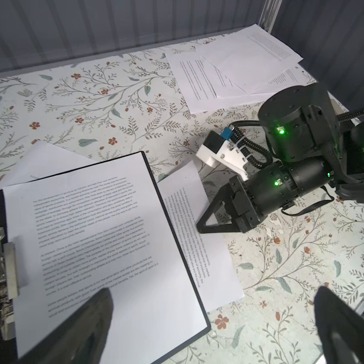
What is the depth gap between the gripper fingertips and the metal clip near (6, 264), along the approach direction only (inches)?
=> 5.1
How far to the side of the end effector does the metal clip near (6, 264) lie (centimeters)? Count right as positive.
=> -25.9
